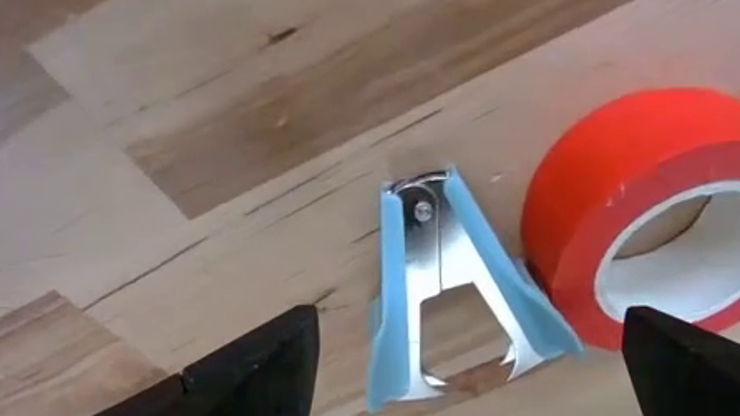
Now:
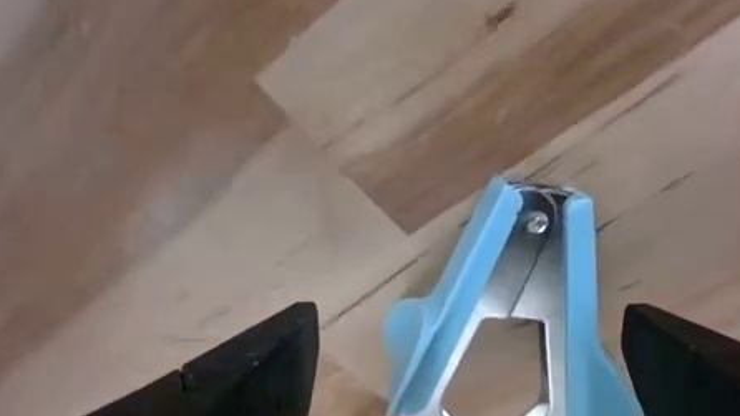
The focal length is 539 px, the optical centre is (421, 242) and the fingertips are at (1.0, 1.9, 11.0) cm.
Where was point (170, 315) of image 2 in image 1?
out of view
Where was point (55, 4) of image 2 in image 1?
out of view
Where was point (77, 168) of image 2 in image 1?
out of view
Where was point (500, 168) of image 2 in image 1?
[283, 167]
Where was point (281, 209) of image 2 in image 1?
[57, 179]
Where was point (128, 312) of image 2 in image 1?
out of view
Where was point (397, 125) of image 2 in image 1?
[183, 115]
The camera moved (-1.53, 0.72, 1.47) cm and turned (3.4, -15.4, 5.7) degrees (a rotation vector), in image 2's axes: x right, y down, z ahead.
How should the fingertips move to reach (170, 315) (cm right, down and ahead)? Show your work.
Match in image 1: out of view, so can't triangulate
Estimated depth: about 13.4 cm
Right of the camera = (x - centre x) * depth / focal length = (170 - 421) * 13.4 / 539 = -6.2 cm
Down from the camera = (y - centre y) * depth / focal length = (315 - 242) * 13.4 / 539 = 1.8 cm
From the fingertips = (right, down, depth) - fingertips = (-6.2, 1.8, 13.4) - (1.0, 1.9, 11.0) = (-7.2, -0.1, 2.4) cm
Between the fingers? no
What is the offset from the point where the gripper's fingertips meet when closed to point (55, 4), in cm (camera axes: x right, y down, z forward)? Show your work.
Match in image 1: out of view, so can't triangulate
Estimated depth: about 9.3 cm
Right of the camera: about -6.4 cm
Down from the camera: about -4.2 cm
From the fingertips = (right, down, depth) - fingertips = (-6.4, -4.2, 9.3) - (1.0, 1.9, 11.0) = (-7.4, -6.1, -1.7) cm
Between the fingers? no
